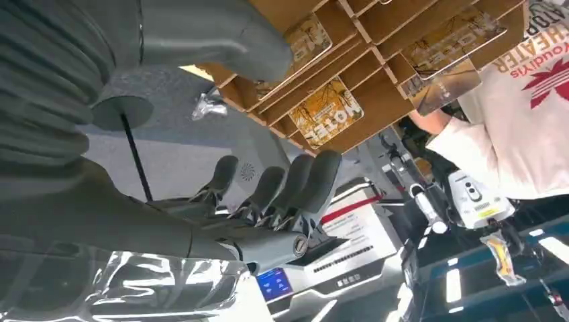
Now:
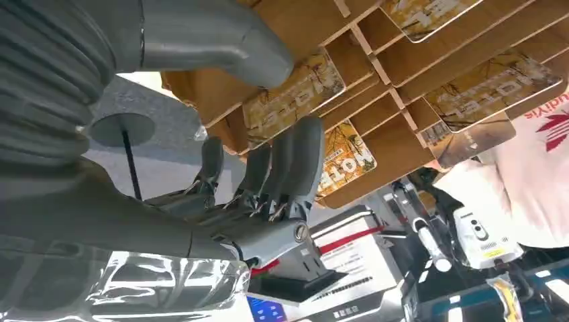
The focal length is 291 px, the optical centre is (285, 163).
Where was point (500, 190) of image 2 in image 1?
[488, 148]
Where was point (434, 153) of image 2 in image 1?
[414, 104]
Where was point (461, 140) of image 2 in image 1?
[436, 90]
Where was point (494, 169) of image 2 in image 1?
[482, 128]
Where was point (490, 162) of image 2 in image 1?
[479, 122]
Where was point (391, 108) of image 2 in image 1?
[374, 64]
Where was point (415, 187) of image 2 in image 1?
[412, 155]
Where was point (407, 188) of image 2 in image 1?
[404, 158]
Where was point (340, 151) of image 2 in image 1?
[332, 105]
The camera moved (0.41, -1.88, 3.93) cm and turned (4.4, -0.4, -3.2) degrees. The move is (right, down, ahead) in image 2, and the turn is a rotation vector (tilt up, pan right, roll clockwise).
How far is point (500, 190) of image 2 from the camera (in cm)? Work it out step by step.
In image 1: (488, 148)
Lens distortion: small
With the camera's turn undone = (488, 148) rotated by (-4.4, 0.4, 3.2) degrees = (491, 182)
Parallax in x = 491 - 500 = -9 px, too small to triangulate
Estimated depth ~ 79.3 cm
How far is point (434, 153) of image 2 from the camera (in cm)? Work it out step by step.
In image 1: (414, 104)
Lens distortion: small
With the camera's turn undone = (414, 104) rotated by (-4.4, 0.4, 3.2) degrees = (417, 134)
Parallax in y = 134 - 153 = -19 px
Pixels from centre = 134 - 163 = -29 px
Depth = (focal length * move down - pixels from centre * move ahead) / parallax = (291 * (-1.88) - (-29) * 3.93) / (-19) = (-547.08 - (-113.97)) / (-19) = -433.11 / (-19) = 22.8 cm
